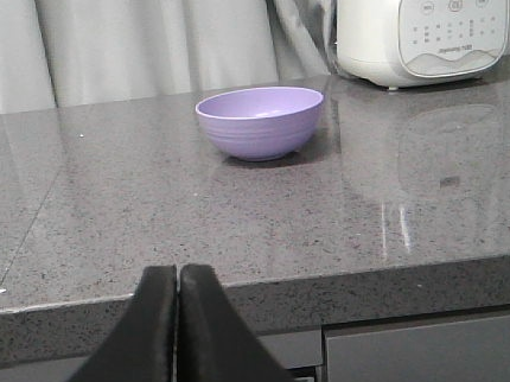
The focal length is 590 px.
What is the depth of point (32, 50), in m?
0.978
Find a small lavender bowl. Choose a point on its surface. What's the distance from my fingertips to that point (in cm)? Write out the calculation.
Where the fingertips would meet: at (180, 308), depth ≈ 12.0 cm
Small lavender bowl: at (257, 123), depth ≈ 57.0 cm
Forward = object depth − fingertip depth = 57.0 − 12.0 = 45.0 cm
Right of the fingertips ≈ 7.4 cm
Down from the fingertips ≈ -6.5 cm
Total distance = √(forward² + right² + down²) = √(45.0² + 7.4² + (-6.5)²) = 46.1 cm
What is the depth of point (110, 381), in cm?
7.6
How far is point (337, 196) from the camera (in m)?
0.517
